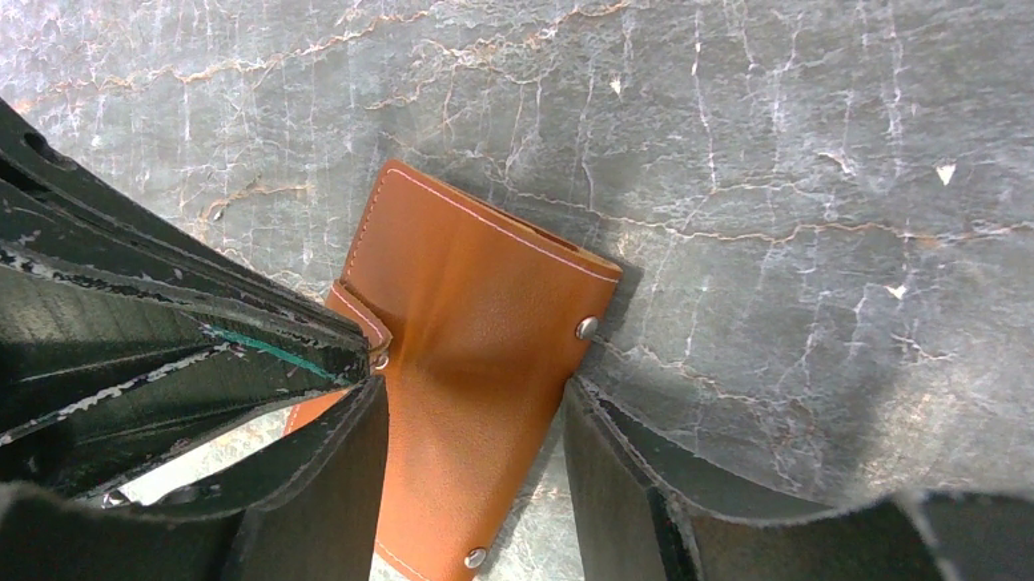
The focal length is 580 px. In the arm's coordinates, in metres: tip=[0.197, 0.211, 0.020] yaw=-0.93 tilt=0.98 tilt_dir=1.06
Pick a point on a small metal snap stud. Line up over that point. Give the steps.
Small metal snap stud: pixel (588, 326)
Going straight down, the gripper lands at: (480, 384)
Offset right in the image ≈ 0.026 m
Offset up in the image ≈ 0.015 m
Image right, in the arm's axes = (cos(yaw), sin(yaw)) = (cos(-0.93), sin(-0.93)) = (0.598, -0.802)
Image up, in the arm's axes = (-sin(yaw), cos(yaw)) = (0.802, 0.598)
Move = offset right * image right + offset up * image up = 0.026 * (0.598, -0.802) + 0.015 * (0.802, 0.598) = (0.028, -0.012) m
New position = tip + move = (0.197, 0.211) + (0.028, -0.012) = (0.225, 0.199) m
Distance to move = sqrt(0.028^2 + (-0.012)^2) = 0.030 m
Lined up before moving (within 0.02 m)? 0.030 >= 0.02, so no
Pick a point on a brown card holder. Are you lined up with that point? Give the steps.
Brown card holder: pixel (470, 293)
Going straight down, the gripper lands at: (480, 384)
Offset right in the image ≈ -0.002 m
Offset up in the image ≈ 0.024 m
Image right, in the arm's axes = (cos(yaw), sin(yaw)) = (cos(-0.93), sin(-0.93)) = (0.598, -0.802)
Image up, in the arm's axes = (-sin(yaw), cos(yaw)) = (0.802, 0.598)
Move = offset right * image right + offset up * image up = -0.002 * (0.598, -0.802) + 0.024 * (0.802, 0.598) = (0.018, 0.016) m
New position = tip + move = (0.197, 0.211) + (0.018, 0.016) = (0.215, 0.227) m
Distance to move = sqrt(0.018^2 + 0.016^2) = 0.024 m
Lined up (within 0.02 m)? 0.024 >= 0.02, so no
